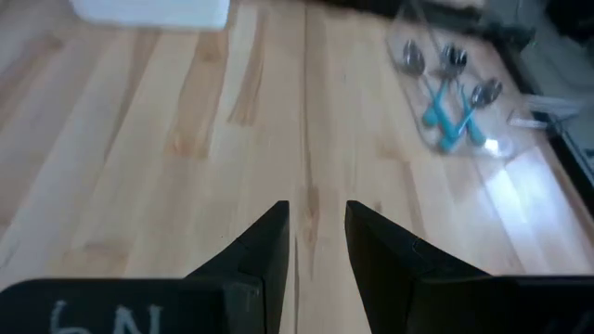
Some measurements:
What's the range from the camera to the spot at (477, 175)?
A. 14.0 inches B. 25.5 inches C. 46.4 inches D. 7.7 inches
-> A
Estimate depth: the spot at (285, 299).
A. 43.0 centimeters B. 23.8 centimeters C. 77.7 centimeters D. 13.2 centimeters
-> B
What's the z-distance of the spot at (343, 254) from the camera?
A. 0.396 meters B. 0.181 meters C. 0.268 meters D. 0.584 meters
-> C
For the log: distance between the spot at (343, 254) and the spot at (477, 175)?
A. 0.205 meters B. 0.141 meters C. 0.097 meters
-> A
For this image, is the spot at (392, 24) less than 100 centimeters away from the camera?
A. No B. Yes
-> B
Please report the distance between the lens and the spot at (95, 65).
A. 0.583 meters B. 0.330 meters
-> B
